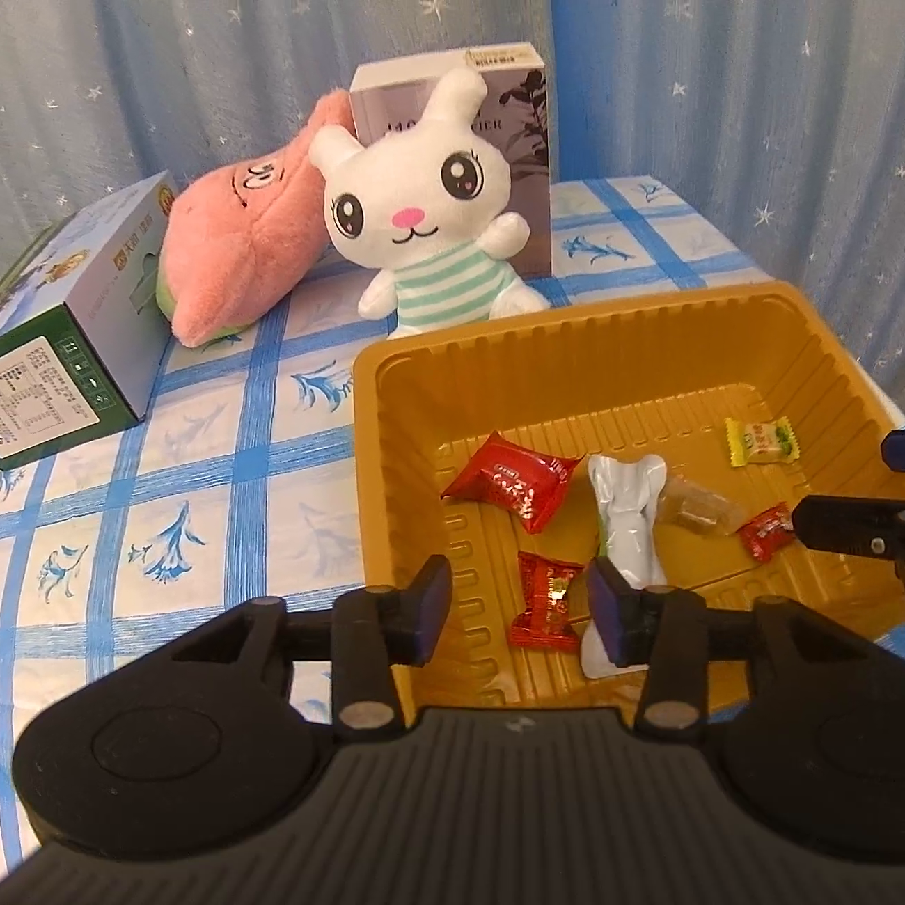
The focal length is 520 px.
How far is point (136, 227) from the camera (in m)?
0.35
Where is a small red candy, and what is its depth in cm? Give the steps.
Position in the image: (544, 599)
Opposite edges: (542, 648), (551, 559)
Size in pixels = √((551 − 542)² + (648 − 559)²) = 89 px
Real size ≈ 4.3 cm
Distance = focal length × real size / size in pixels = 520 × 4.3 / 89 = 25.1 cm
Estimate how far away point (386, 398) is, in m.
0.26
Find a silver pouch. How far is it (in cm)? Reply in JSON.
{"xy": [628, 519], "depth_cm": 25.0}
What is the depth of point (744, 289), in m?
0.29
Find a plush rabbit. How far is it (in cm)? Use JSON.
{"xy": [429, 222], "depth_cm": 28.4}
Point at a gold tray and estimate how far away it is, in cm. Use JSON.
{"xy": [680, 326], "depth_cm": 29.2}
